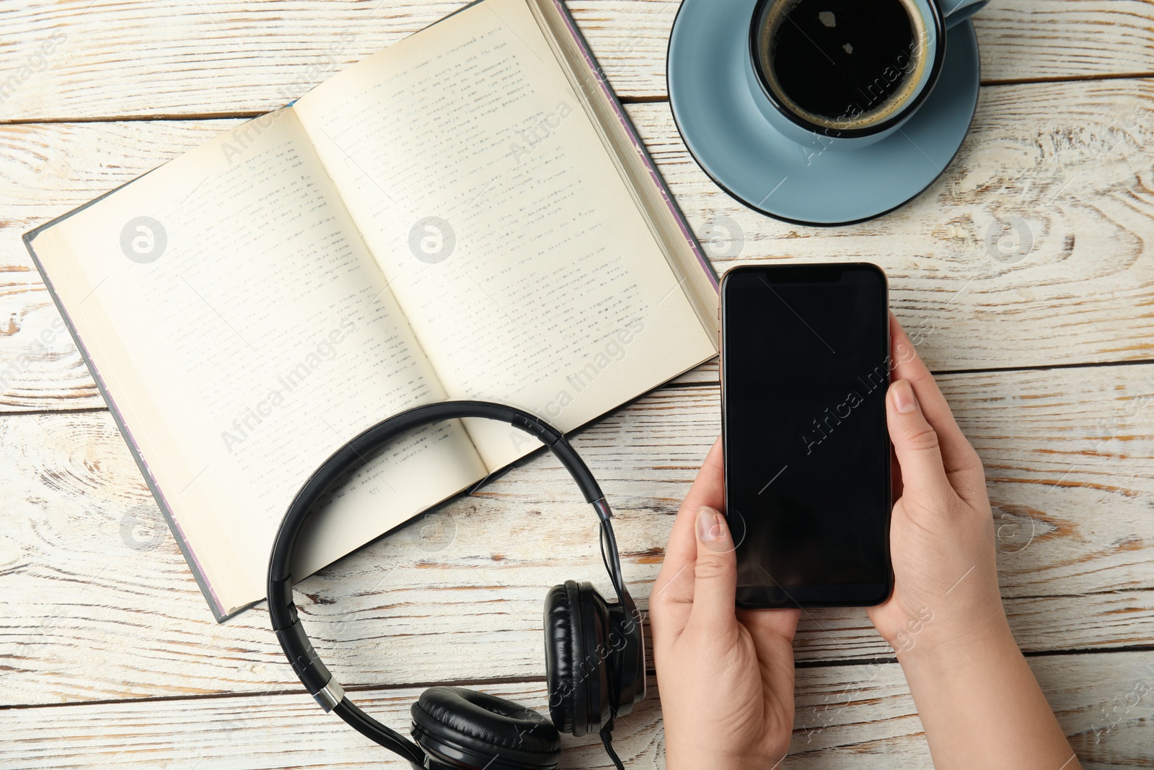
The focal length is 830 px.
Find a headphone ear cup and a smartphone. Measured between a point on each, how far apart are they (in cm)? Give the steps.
Headphone ear cup: at (577, 657), depth ~ 34.2 cm
Smartphone: at (808, 432), depth ~ 37.1 cm
Difference in the image plane ~ 13.7 cm
Depth difference = 37.1 - 34.2 = 2.9 cm
Total distance = sqrt(difference in the image plane**2 + depth difference**2) = sqrt(13.7**2 + 2.9**2) = 14.0 cm
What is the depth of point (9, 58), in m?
0.413
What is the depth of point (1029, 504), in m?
0.402
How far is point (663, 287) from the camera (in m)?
0.399
